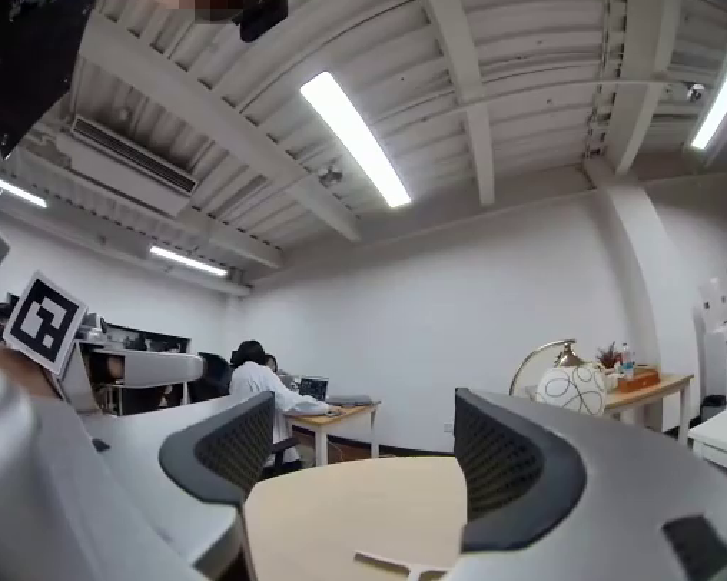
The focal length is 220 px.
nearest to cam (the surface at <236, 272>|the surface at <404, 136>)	surface at <404, 136>
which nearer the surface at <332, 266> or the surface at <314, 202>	surface at <314, 202>
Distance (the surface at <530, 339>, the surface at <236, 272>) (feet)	17.1
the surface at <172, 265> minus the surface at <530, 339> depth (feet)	4.2
